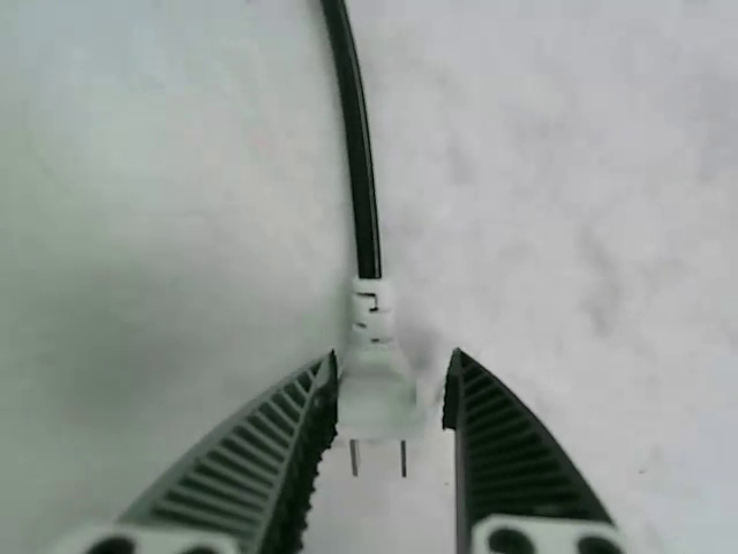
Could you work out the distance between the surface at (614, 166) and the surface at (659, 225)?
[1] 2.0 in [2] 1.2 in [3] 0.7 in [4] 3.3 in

3

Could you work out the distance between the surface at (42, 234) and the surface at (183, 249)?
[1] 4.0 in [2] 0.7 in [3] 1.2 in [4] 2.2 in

3

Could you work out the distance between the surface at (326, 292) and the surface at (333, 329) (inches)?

0.4 in

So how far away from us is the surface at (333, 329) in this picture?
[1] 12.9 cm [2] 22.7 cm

1

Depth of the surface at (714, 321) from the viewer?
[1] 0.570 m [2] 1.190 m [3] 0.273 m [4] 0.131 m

4

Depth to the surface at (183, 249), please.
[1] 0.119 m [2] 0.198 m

1

